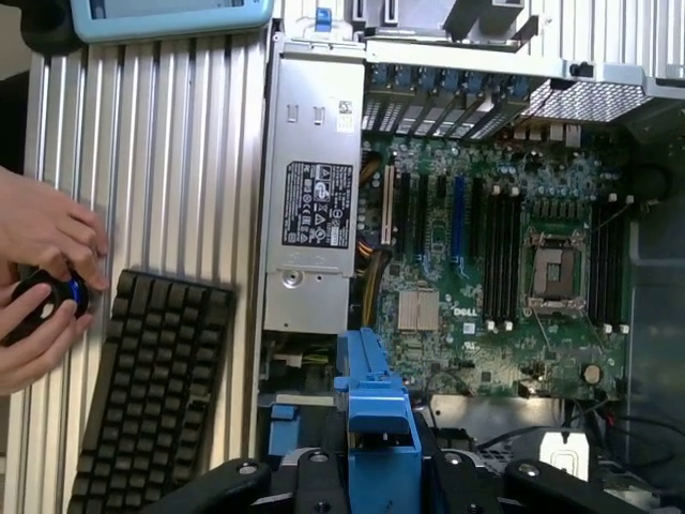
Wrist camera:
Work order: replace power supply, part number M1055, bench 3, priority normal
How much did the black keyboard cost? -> I can't tell what the keyboard cost from the photo.
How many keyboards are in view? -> Just one
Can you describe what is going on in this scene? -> An opened desktop computer lies on a ridged metallic surface, with its green circuit board and silver power supply exposed. A black keyboard lies to the left, and a person's hands hold a small dark object near it. A blue and black gripper reaches in from the bottom of the view.
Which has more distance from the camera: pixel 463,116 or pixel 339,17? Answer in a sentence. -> Pixel 339,17 is deeper.
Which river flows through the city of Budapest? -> The Danube flows through Budapest.
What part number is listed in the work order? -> M1055
